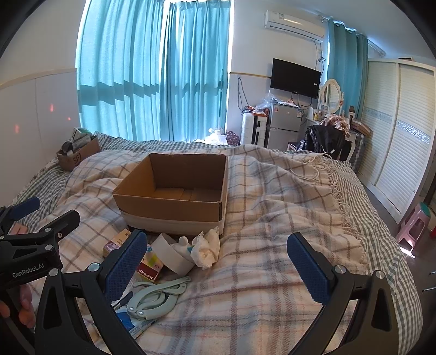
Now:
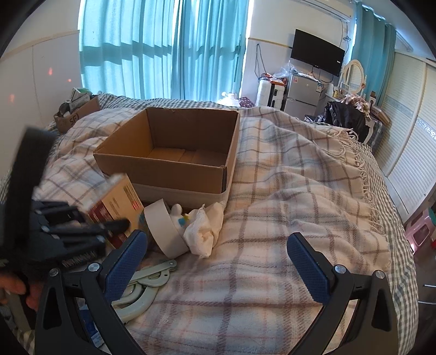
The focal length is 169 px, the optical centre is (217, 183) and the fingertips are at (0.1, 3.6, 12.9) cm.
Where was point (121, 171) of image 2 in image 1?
[135, 208]
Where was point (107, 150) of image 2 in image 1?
[123, 191]
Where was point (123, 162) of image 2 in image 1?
[136, 201]
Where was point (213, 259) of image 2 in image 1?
[219, 267]
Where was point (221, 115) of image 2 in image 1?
[213, 158]
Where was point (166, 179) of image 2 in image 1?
[175, 213]
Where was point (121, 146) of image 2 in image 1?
[132, 188]
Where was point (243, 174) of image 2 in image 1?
[234, 205]
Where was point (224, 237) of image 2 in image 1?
[224, 253]
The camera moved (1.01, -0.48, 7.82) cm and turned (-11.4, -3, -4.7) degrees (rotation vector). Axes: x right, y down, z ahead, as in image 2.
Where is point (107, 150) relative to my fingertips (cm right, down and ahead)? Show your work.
Match in image 1: (123, 191)
Lens distortion: too large to triangulate
Depth: about 24.8 cm
Right of the camera: about -19.5 cm
Down from the camera: about -5.9 cm
From the fingertips = (right, down, depth) - fingertips = (-19.5, -5.9, 24.8) - (0.1, 3.6, 12.9) = (-19.6, -9.5, 11.9) cm
Between the fingers? no
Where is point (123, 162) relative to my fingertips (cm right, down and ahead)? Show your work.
Match in image 1: (136, 201)
Lens distortion: too large to triangulate
Depth: about 21.2 cm
Right of the camera: about -13.5 cm
Down from the camera: about -3.0 cm
From the fingertips = (right, down, depth) - fingertips = (-13.5, -3.0, 21.2) - (0.1, 3.6, 12.9) = (-13.6, -6.6, 8.3) cm
Between the fingers? no
